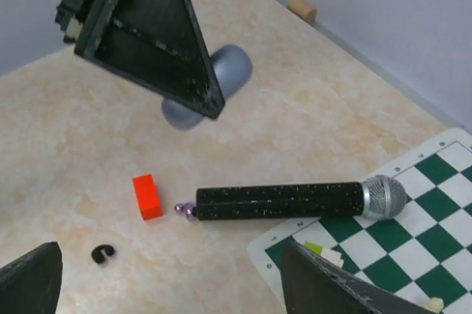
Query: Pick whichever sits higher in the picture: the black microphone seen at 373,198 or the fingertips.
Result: The black microphone seen at 373,198
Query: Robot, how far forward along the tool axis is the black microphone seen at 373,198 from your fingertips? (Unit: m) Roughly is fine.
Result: 0.21 m
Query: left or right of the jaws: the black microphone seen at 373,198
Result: Right
